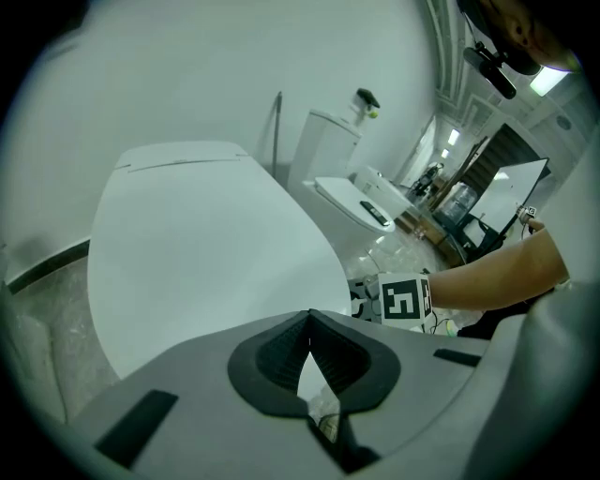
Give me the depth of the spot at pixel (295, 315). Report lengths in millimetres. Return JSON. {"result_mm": 98}
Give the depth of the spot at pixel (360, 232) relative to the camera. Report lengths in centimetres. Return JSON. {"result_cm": 58.0}
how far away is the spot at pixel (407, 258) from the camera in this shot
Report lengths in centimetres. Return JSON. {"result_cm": 148.0}
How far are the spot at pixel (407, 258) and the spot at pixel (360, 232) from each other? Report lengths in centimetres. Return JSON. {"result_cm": 135.6}
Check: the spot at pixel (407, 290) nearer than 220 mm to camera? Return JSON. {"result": true}
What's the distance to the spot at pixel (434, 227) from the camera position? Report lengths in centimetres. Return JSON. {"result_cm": 195.6}
